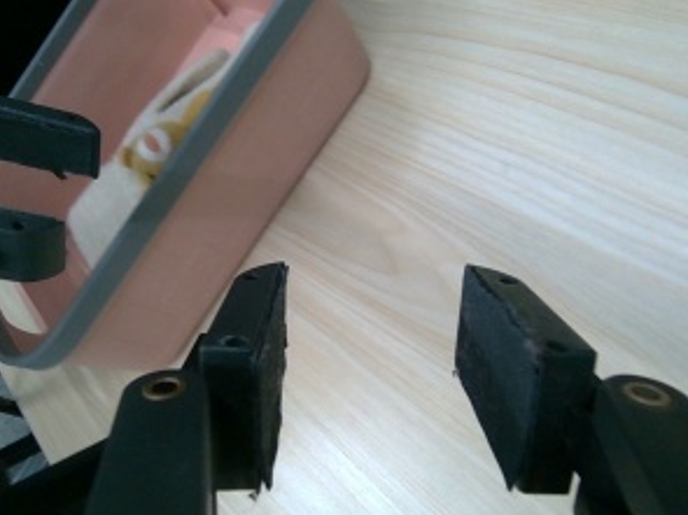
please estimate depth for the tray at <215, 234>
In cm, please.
27.7
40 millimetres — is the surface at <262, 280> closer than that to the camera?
No.
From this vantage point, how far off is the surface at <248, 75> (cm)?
23.6
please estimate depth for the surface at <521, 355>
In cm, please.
7.6
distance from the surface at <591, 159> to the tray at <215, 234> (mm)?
190
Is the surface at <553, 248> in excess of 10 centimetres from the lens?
Yes.
